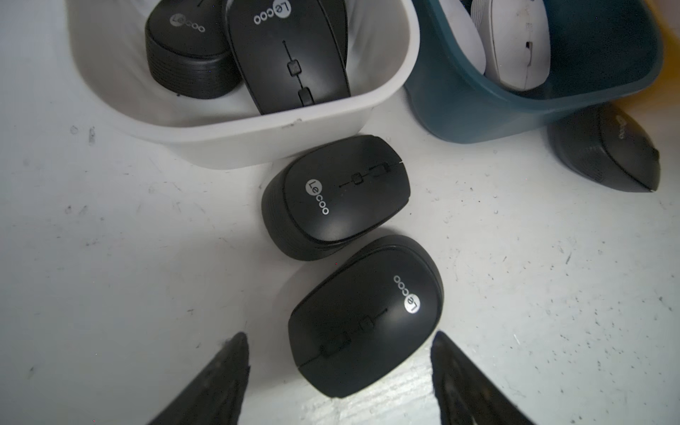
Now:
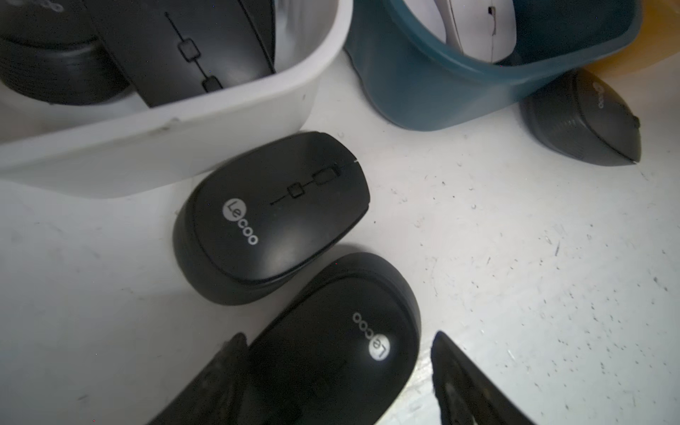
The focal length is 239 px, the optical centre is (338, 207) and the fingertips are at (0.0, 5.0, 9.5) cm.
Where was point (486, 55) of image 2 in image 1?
[520, 83]
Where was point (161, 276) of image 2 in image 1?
[247, 232]
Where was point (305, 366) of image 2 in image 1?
[355, 308]
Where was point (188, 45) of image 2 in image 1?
[294, 64]
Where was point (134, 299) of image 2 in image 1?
[227, 247]
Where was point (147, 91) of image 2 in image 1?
[259, 95]
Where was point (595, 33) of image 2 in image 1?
[620, 73]
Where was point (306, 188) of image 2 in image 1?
[364, 178]
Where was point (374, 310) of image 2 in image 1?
[410, 276]
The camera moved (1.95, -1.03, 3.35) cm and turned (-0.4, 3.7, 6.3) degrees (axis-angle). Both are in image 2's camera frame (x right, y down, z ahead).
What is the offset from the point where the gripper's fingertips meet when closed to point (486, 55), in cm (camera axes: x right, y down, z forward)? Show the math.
Match in image 1: (520, 83)
Lens distortion: small, but non-square pixels can throw off triangulation
Estimated depth ≈ 17.0 cm
Right of the camera ≈ 10.6 cm
Down from the camera ≈ -10.2 cm
From the fingertips = (right, down, depth) − fingertips = (10.6, -10.2, 17.0) − (0.0, 5.0, 9.5) = (10.6, -15.2, 7.5) cm
Would the fingertips close on that exact spot? no
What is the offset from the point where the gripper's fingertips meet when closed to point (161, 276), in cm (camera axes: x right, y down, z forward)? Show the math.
Match in image 1: (247, 232)
Lens distortion: small
With the camera's turn undone = (247, 232) rotated by (0.4, -3.7, -6.3) degrees = (232, 242)
Parallax in x = 232 − 161 = 71 px
Pixels from centre = 232 − 338 = -106 px
Depth = (focal length × move right − pixels from centre × move ahead) / parallax = (239 × 1.95 − (-106) × 3.35) / 71 = (466.05 − (-355.1)) / 71 = 821.15 / 71 = 11.6 cm
Right of the camera ≈ -8.6 cm
Down from the camera ≈ 3.1 cm
From the fingertips = (right, down, depth) − fingertips = (-8.6, 3.1, 11.6) − (0.0, 5.0, 9.5) = (-8.6, -1.9, 2.1) cm
Would the fingertips close on that exact spot? no
